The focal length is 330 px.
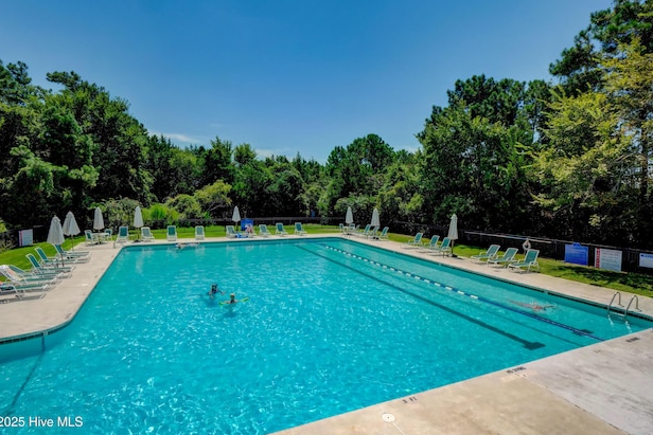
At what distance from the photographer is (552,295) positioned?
1007cm

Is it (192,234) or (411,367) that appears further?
(192,234)

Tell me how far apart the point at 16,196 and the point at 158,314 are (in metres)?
17.8

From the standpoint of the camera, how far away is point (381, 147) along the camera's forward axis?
5493 cm

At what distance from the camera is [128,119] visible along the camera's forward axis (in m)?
28.8

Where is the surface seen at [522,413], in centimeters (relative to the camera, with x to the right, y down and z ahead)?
(240, 240, 412)

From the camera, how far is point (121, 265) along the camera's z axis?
14.6m

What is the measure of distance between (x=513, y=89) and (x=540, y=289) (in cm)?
2052

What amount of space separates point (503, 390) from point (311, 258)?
12.6 meters

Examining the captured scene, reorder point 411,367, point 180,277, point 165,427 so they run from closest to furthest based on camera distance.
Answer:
1. point 165,427
2. point 411,367
3. point 180,277

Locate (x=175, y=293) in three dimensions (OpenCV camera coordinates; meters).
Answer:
(-4.86, 2.45, 10.74)

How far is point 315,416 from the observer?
491 cm

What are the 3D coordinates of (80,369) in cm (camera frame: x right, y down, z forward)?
(-446, 276, 604)

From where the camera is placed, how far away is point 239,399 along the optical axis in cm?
530

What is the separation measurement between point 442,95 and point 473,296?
25.0m

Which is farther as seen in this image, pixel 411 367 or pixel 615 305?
pixel 615 305

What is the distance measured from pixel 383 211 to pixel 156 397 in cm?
2190

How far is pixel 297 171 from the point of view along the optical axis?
31.9 metres

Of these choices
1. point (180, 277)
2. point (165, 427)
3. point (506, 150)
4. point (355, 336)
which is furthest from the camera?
point (506, 150)

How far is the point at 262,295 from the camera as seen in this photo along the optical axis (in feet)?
34.7

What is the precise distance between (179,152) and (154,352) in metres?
33.6

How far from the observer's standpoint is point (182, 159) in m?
35.1

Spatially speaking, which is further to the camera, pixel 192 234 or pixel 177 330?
pixel 192 234
